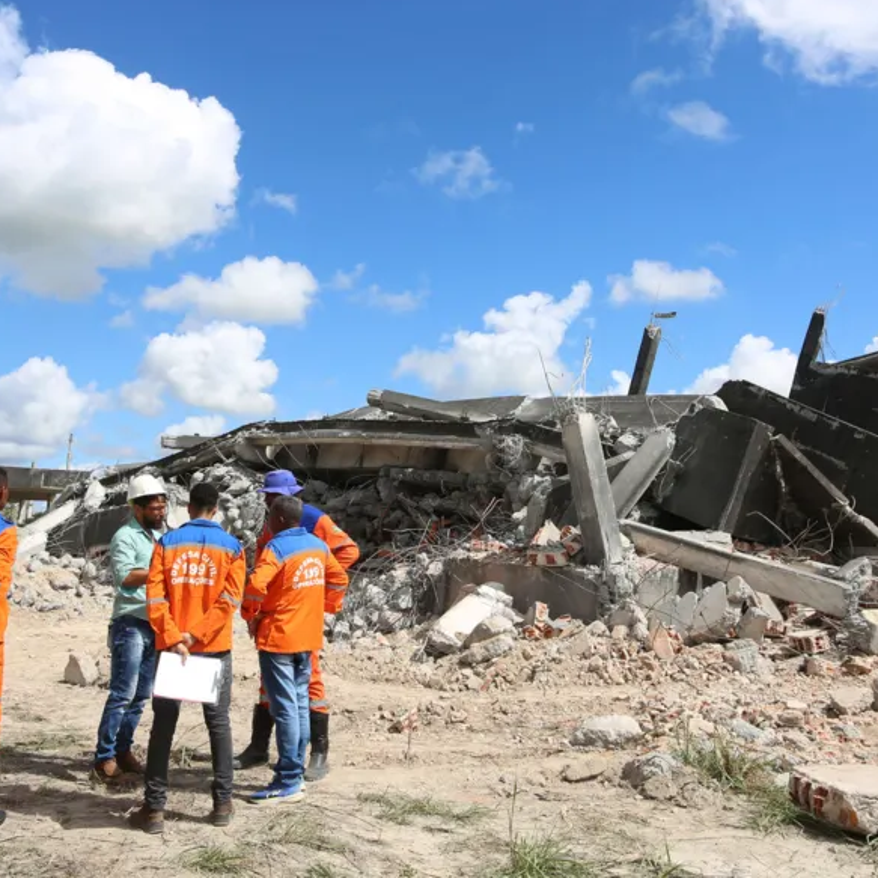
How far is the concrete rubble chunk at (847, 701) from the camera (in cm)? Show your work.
Edges: (827, 702), (873, 699)
Physical size ≈ 30.6 cm
Size in the image = √((873 − 827)² + (702 − 699)²) = 46 px
Focal length ≈ 1010 px
Distance = focal length × physical size / size in the image = 1010 × 30.6 / 46 = 671.9 cm
